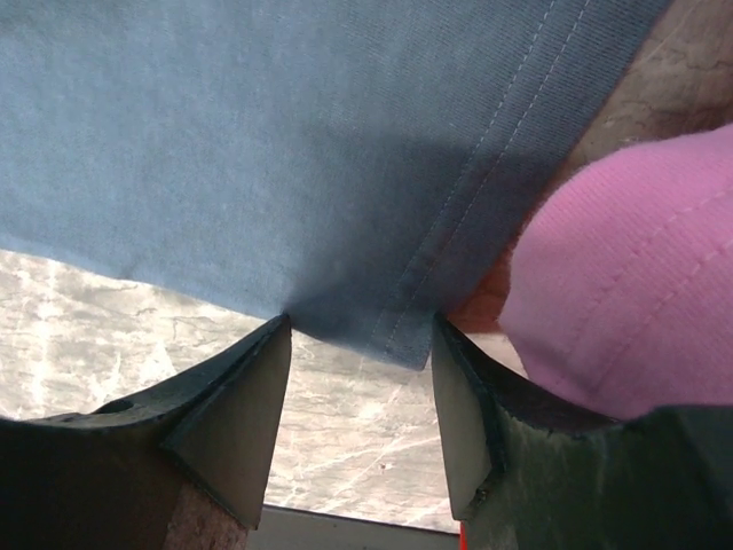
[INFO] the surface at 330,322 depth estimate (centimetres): 15.7
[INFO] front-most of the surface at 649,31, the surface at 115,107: surface at 649,31
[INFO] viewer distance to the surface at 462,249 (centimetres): 13.0
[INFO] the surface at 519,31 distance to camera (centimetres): 9.2
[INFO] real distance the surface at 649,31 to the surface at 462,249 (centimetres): 6.6
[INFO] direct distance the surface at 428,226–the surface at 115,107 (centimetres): 8.6
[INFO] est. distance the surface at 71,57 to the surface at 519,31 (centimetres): 10.2
